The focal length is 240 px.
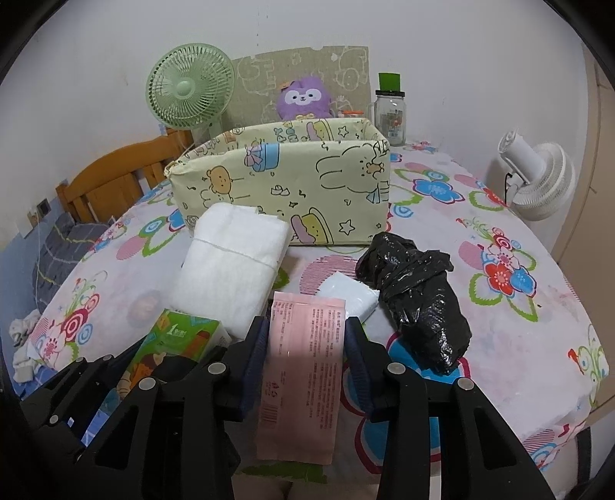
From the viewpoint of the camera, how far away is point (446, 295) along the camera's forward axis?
0.123 meters

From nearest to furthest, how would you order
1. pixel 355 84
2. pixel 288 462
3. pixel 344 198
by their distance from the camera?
pixel 288 462 → pixel 344 198 → pixel 355 84

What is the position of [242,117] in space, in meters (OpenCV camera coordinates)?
(-0.186, -0.433, 0.587)

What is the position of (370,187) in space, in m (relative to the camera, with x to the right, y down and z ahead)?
(0.050, -0.059, 0.172)

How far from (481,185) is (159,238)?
511 mm

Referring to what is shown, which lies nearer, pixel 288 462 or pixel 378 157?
pixel 288 462

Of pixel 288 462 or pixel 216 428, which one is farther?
pixel 288 462

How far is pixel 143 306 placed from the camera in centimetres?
18.4

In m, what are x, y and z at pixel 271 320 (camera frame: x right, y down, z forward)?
(-0.017, 0.028, 0.116)

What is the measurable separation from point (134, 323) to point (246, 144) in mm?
262

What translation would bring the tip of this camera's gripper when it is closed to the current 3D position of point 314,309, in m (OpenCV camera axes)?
(0.003, -0.014, -0.012)

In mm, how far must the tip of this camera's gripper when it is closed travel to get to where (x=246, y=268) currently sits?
55

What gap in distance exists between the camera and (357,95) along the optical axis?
1.727ft

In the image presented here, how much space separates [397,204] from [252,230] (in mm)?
190

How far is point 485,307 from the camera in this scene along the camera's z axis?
0.144 meters

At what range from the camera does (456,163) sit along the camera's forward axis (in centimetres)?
39.6

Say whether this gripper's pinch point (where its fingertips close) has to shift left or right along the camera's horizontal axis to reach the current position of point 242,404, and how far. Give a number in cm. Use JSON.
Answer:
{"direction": "left", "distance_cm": 2.1}

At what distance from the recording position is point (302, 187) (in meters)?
0.176

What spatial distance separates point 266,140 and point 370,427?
0.325 m

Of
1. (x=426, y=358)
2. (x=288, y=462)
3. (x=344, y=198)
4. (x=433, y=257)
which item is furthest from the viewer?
(x=344, y=198)

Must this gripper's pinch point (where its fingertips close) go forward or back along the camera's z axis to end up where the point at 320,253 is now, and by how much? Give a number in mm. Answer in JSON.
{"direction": "forward", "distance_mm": 84}

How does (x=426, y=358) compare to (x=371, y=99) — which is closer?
(x=426, y=358)

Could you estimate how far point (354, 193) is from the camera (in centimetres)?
17.7

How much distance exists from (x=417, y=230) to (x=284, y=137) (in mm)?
203

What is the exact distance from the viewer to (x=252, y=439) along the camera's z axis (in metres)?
0.102

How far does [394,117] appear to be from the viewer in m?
0.440

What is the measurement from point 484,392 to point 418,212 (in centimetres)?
20.7
